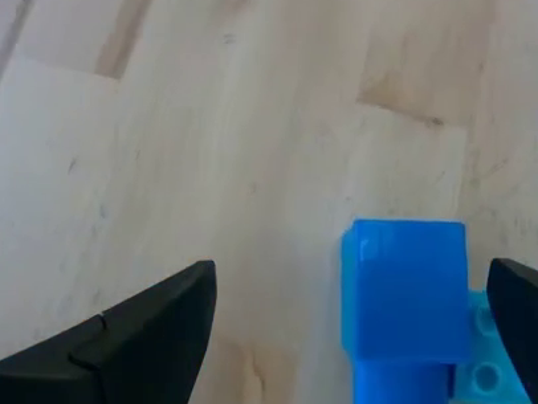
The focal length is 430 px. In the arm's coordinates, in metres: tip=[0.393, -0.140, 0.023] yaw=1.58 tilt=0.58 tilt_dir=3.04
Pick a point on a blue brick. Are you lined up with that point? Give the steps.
Blue brick: pixel (403, 305)
Where the gripper would land: (351, 278)
Gap right in the image ≈ 0.014 m
Gap up in the image ≈ -0.007 m
Image right, in the arm's axes = (cos(yaw), sin(yaw)) = (cos(1.58), sin(1.58)) = (-0.009, 1.000)
Image up, in the arm's axes = (-sin(yaw), cos(yaw)) = (-1.000, -0.009)
Move = gap right * image right + gap up * image up = 0.014 * (-0.009, 1.000) + (-0.007) * (-1.000, -0.009) = (0.007, 0.014) m
Goal = tip + move = (0.393, -0.140) + (0.007, 0.014) = (0.400, -0.126) m
Length of the move = sqrt(0.007^2 + 0.014^2) = 0.016 m
Lined up (within 0.02 m)? 0.016 < 0.02, so yes
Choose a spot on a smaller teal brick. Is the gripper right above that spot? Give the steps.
Smaller teal brick: pixel (486, 372)
Where the gripper would land: (351, 278)
Gap right in the image ≈ 0.039 m
Gap up in the image ≈ -0.026 m
Image right, in the arm's axes = (cos(yaw), sin(yaw)) = (cos(1.58), sin(1.58)) = (-0.009, 1.000)
Image up, in the arm's axes = (-sin(yaw), cos(yaw)) = (-1.000, -0.009)
Move = gap right * image right + gap up * image up = 0.039 * (-0.009, 1.000) + (-0.026) * (-1.000, -0.009) = (0.026, 0.039) m
Goal = tip + move = (0.393, -0.140) + (0.026, 0.039) = (0.419, -0.101) m
Length of the move = sqrt(0.026^2 + 0.039^2) = 0.047 m
Lined up (within 0.02 m)? 0.047 >= 0.02, so no
